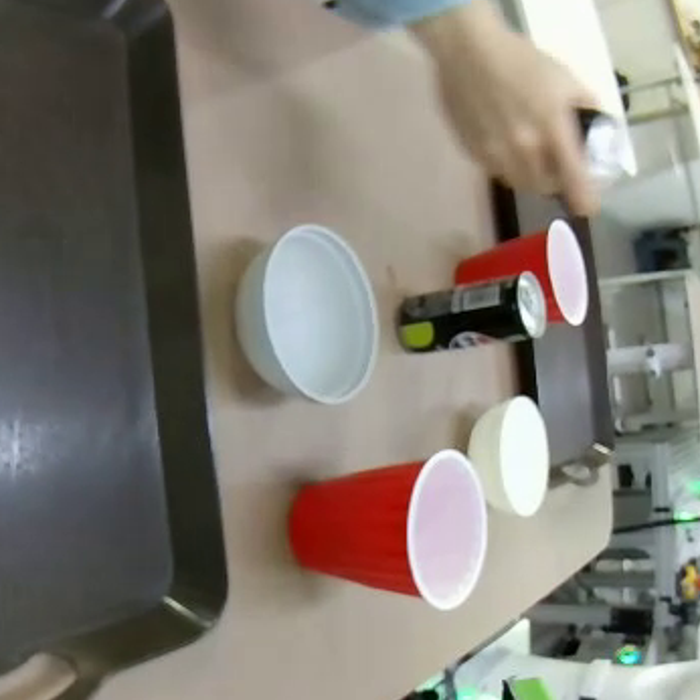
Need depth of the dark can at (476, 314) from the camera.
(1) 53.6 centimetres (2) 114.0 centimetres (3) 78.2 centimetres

1

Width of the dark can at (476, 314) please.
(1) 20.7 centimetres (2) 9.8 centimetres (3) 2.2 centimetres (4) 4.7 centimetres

4

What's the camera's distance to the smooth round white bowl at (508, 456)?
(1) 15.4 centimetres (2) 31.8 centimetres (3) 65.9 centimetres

3

